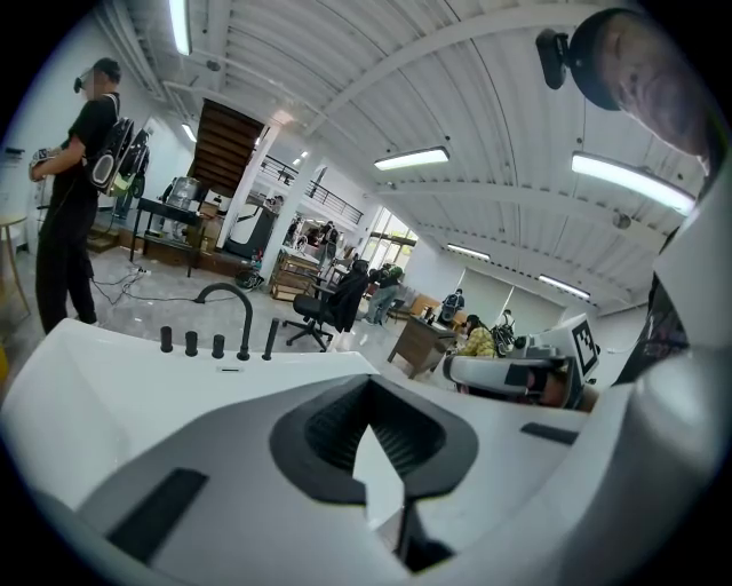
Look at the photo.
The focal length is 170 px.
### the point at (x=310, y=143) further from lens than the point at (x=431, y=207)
Nope

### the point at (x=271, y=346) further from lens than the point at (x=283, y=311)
Nope

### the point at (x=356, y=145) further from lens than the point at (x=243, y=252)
Nope

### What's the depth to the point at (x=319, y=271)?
The camera's distance to the point at (x=319, y=271) comes out to 303 cm.

